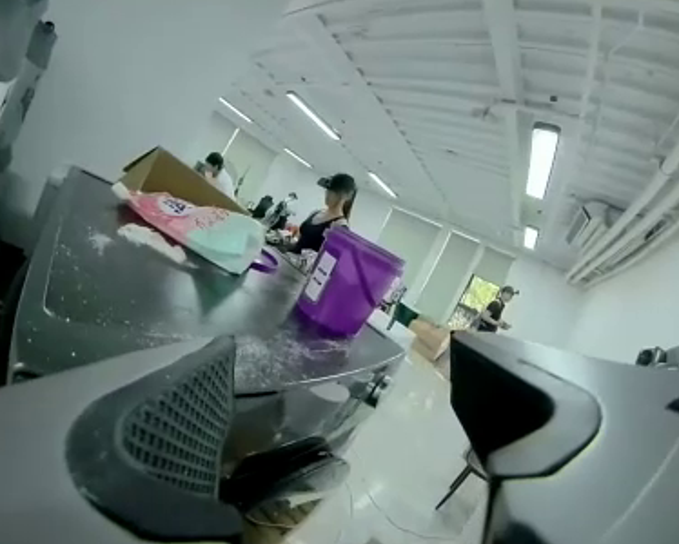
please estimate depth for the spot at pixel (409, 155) Roughly 12.3 feet
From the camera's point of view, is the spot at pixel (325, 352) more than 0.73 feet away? Yes
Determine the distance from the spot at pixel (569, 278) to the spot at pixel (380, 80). Roughly 13.2 feet
